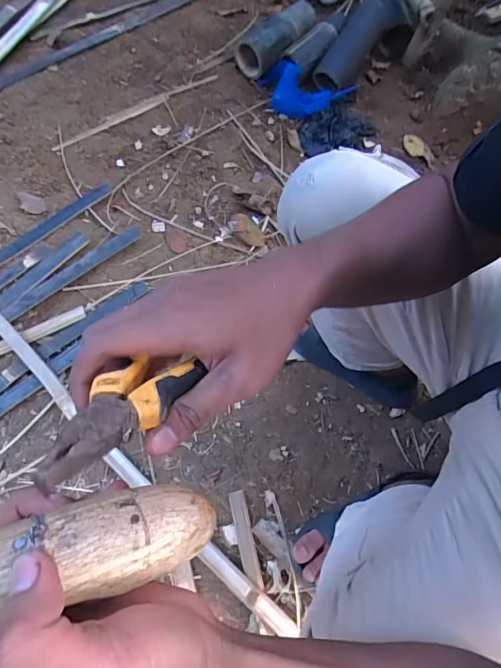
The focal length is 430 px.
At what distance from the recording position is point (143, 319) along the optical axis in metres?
0.239

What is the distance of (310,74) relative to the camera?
1.085m

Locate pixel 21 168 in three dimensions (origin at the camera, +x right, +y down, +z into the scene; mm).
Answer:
(-575, -414, 1082)

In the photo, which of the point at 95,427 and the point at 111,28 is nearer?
the point at 95,427

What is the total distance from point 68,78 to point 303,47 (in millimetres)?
666

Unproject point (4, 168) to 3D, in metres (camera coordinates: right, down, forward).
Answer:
(-0.620, -0.416, 1.086)

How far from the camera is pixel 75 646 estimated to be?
142 millimetres

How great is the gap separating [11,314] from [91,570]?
2.657 ft

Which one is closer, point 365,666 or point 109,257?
point 365,666

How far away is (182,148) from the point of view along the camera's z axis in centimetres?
106.5

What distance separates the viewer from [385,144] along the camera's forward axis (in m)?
1.064

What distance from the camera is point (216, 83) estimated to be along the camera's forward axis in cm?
114.8

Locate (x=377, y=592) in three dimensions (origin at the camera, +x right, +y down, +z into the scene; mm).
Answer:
(97, 196, 329)

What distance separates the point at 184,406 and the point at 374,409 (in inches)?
23.81

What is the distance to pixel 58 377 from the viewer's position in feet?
2.636

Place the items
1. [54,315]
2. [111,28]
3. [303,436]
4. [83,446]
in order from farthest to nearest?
[111,28], [54,315], [303,436], [83,446]

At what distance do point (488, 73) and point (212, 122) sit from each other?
26.28 inches

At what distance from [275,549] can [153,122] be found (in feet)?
3.386

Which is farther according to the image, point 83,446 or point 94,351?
point 94,351

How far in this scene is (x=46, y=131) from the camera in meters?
1.116

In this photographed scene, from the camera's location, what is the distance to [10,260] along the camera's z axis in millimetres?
934

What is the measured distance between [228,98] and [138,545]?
1.182 m

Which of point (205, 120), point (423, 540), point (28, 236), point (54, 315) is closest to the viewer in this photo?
point (423, 540)
